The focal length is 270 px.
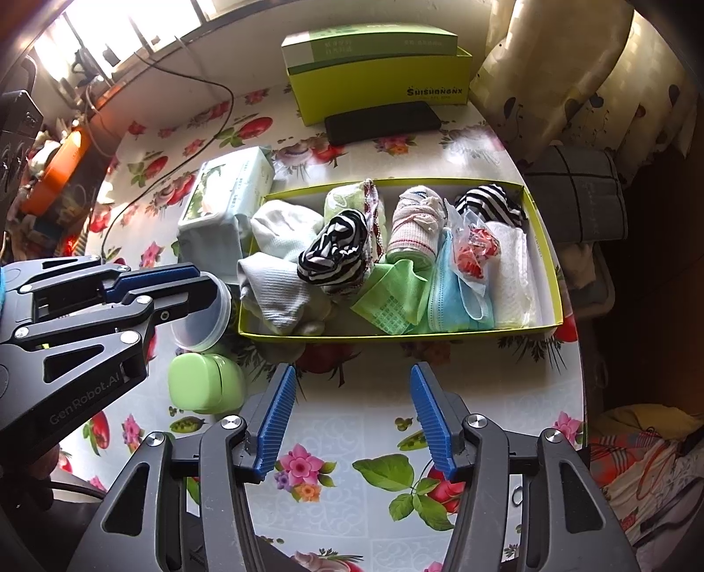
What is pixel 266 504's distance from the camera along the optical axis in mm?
194

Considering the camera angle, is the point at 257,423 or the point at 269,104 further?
the point at 269,104

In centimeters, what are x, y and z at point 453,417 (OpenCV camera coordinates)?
(3.4, 3.9, 8.0)

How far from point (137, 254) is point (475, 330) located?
18.49 inches

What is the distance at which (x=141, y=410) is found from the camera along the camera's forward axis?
0.797 feet

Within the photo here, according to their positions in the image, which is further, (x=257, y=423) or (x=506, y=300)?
(x=506, y=300)

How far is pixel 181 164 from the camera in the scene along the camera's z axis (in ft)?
1.26

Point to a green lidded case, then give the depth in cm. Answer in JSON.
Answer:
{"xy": [205, 383], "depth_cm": 18.2}

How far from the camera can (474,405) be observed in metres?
0.20

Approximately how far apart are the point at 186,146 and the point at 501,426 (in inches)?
26.41

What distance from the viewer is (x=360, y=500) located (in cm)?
18.7

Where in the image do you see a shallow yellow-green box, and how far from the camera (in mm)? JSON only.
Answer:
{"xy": [396, 338], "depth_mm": 200}

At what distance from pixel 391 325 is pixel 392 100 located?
0.35m

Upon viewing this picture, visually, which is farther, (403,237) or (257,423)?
(403,237)

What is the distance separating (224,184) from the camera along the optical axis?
9.54 inches

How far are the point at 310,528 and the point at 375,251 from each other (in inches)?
10.24

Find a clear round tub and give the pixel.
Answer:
[207, 313]

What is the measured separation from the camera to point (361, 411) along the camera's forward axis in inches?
8.49

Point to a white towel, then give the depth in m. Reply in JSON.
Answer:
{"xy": [511, 273], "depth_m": 0.205}

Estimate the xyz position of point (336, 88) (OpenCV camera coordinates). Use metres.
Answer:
(-0.022, -0.303, 0.303)

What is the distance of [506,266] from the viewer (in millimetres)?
207

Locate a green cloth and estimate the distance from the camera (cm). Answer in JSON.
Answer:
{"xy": [392, 299], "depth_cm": 21.5}

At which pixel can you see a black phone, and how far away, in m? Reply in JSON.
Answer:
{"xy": [383, 121], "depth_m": 0.324}
